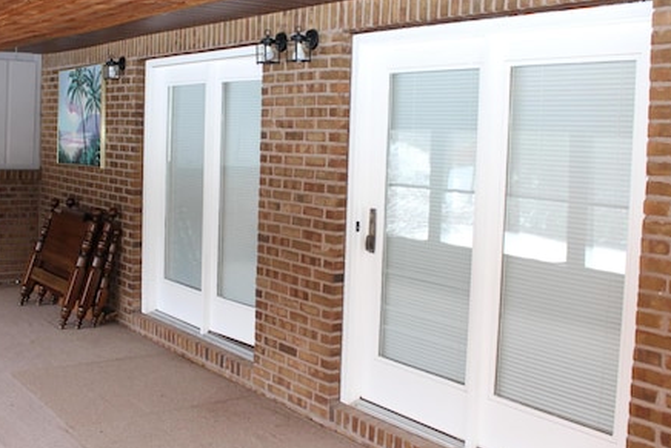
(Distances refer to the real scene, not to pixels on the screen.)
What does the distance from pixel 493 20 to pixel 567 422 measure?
73.2 inches

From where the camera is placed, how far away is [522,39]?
4.03m

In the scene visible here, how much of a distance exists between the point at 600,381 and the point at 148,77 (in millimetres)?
4588

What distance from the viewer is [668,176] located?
330cm

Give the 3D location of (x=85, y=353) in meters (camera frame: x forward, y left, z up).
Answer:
(6.35, 1.86, -0.96)

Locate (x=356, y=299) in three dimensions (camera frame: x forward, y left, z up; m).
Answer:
(4.94, -0.12, -0.43)

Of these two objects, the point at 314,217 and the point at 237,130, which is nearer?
the point at 314,217

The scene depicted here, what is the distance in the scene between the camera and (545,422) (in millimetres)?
4005

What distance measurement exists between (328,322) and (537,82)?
1803 millimetres

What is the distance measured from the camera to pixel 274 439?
4759 millimetres

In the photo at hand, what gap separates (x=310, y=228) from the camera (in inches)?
199

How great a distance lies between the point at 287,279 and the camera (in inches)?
207

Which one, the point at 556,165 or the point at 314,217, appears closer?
the point at 556,165

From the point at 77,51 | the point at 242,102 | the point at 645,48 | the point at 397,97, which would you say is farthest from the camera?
the point at 77,51

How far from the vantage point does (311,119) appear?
5052 mm

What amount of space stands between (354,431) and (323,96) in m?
1.89

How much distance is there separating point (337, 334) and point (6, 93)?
561cm

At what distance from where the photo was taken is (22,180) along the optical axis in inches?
357

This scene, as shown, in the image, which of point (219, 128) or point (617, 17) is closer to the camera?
point (617, 17)

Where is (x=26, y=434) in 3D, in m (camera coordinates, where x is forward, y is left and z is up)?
(4.62, 1.67, -1.14)

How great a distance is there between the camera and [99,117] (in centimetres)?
764

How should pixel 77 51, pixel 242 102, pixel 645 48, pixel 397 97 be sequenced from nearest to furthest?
pixel 645 48 → pixel 397 97 → pixel 242 102 → pixel 77 51

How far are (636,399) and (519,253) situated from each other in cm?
92
